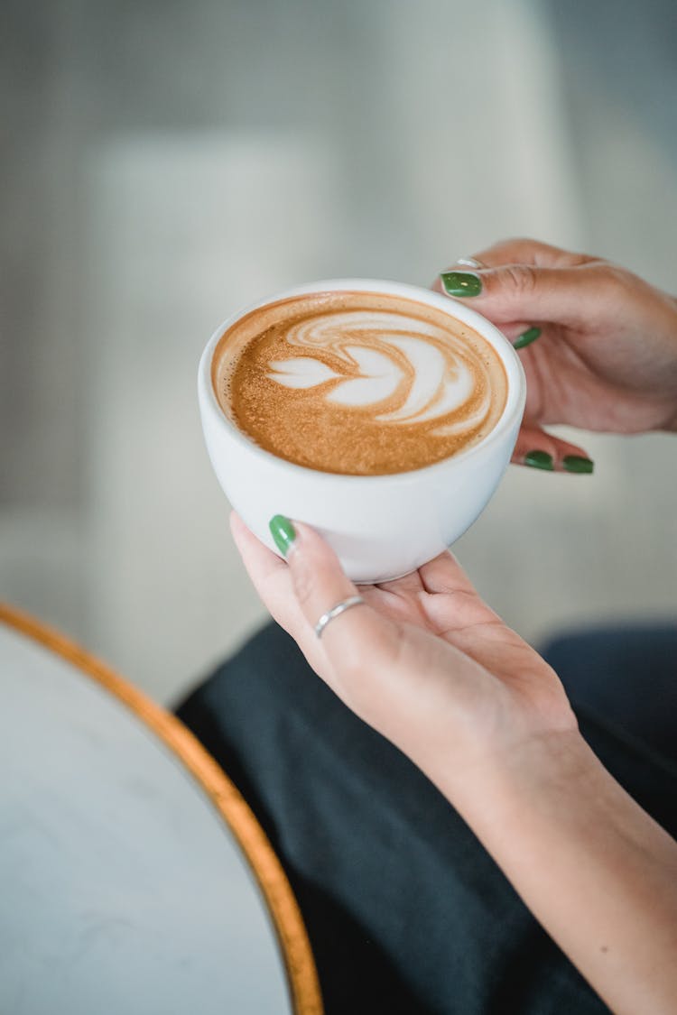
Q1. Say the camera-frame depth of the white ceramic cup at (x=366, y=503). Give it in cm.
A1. 45.1

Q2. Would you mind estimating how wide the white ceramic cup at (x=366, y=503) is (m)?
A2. 0.103

